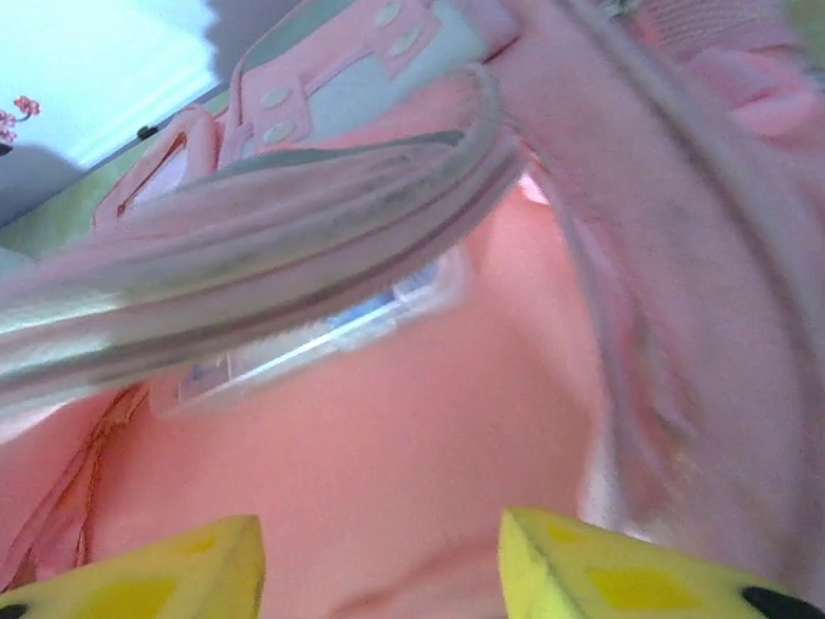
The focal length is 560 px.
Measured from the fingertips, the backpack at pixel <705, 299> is 10.5 centimetres away.
